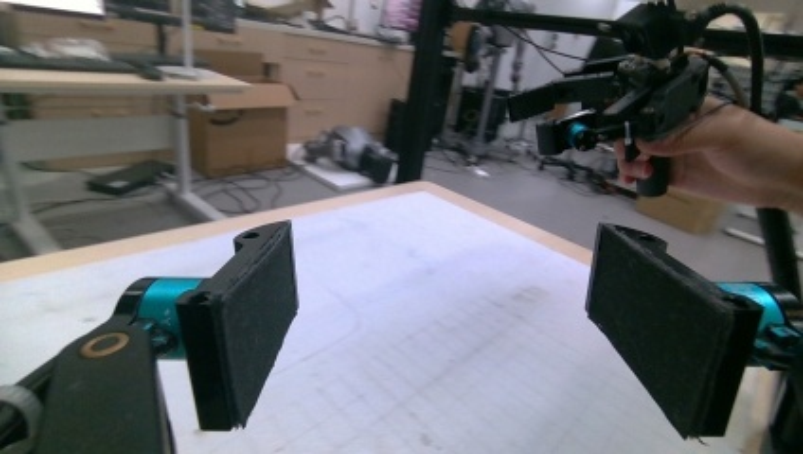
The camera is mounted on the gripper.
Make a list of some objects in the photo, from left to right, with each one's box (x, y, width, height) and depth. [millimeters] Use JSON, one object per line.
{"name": "white desk", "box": [0, 183, 776, 271], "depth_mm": 403}
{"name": "white desk", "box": [0, 70, 248, 183], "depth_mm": 1494}
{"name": "black keyboard", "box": [0, 53, 138, 21], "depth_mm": 1391}
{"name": "wooden drawer cabinet", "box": [11, 11, 146, 40], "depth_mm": 2040}
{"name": "wooden drawer cabinet", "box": [28, 95, 141, 24], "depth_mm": 1981}
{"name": "black keyboard", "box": [110, 53, 98, 15], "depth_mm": 1539}
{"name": "wooden drawer cabinet", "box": [169, 28, 115, 34], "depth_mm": 2687}
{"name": "cardboard box", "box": [189, 51, 106, 127], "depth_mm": 2409}
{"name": "wooden drawer cabinet", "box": [280, 61, 68, 37], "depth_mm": 2966}
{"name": "wooden drawer cabinet", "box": [284, 36, 68, 26], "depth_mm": 2848}
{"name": "wooden drawer cabinet", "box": [288, 98, 60, 44], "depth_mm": 3094}
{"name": "wooden drawer cabinet", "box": [347, 45, 66, 95], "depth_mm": 3411}
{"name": "cardboard box", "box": [636, 189, 89, 46], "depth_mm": 2768}

